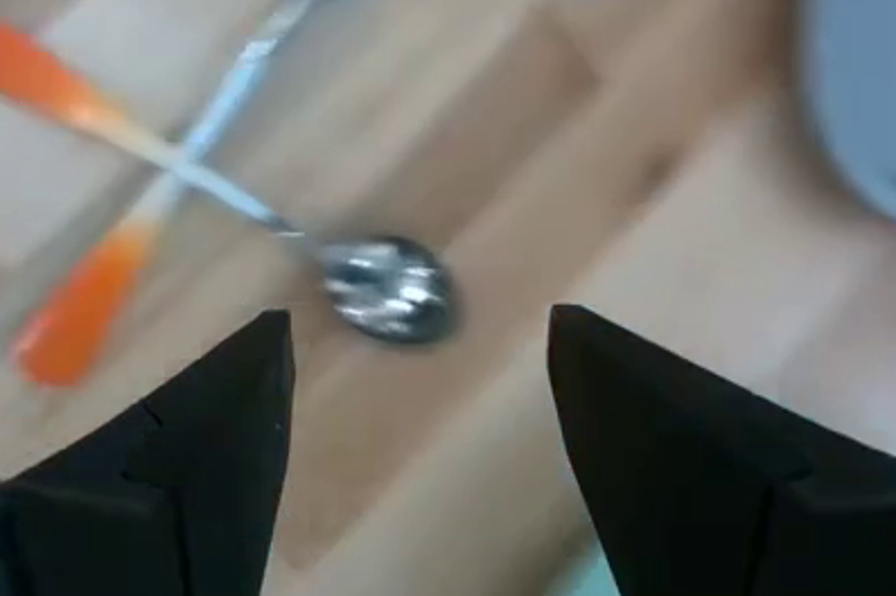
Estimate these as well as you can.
Prompt: If the robot pushed the fork at (215, 116) sideways toward the spoon at (387, 285), would it push to the right or left, as seen by the camera?
Response: Right

Prompt: If a robot that mixes up left and right were told to grab the one on the left in this view, which of the spoon at (387, 285) or the fork at (215, 116) would it grab?
Response: The spoon

